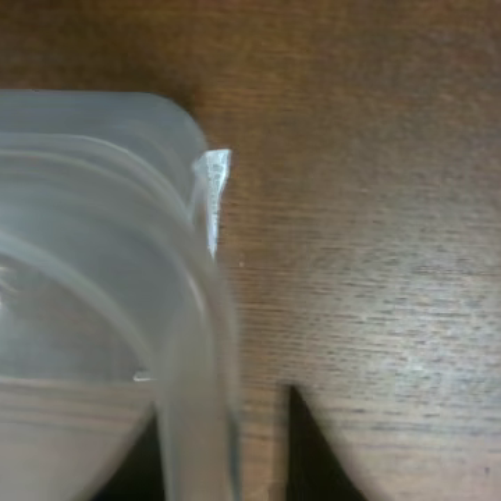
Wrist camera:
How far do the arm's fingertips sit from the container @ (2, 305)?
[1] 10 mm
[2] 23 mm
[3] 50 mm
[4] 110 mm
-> 4
